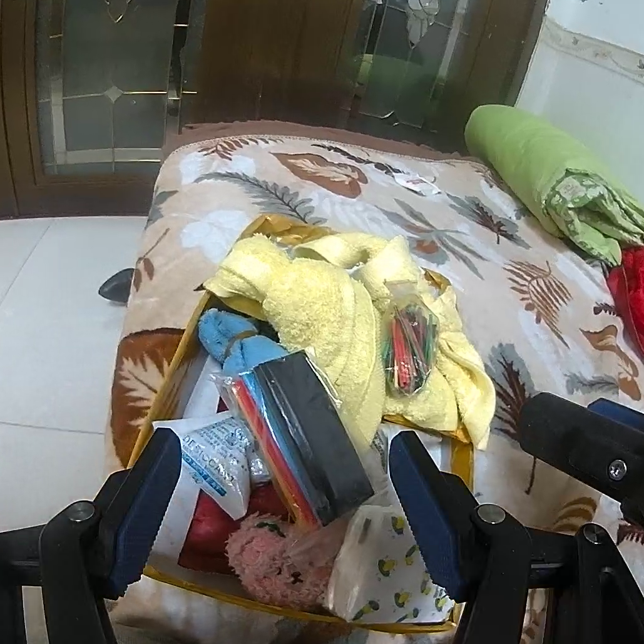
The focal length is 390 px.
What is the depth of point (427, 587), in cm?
14.8
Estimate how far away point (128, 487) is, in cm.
8.4
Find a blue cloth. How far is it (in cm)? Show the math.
Location: (217, 325)
Endpoints: (218, 362), (256, 322)
Size in the image = sqrt((256 - 218)^2 + (362 - 322)^2) = 55 px
Actual size: about 3.2 cm
Distance from the camera = focal length * actual size / size in the image = 390 * 3.2 / 55 = 22.7 cm
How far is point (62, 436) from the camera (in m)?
0.633
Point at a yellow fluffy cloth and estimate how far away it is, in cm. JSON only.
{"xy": [325, 311], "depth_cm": 19.9}
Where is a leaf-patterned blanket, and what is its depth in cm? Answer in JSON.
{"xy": [544, 325], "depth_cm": 39.9}
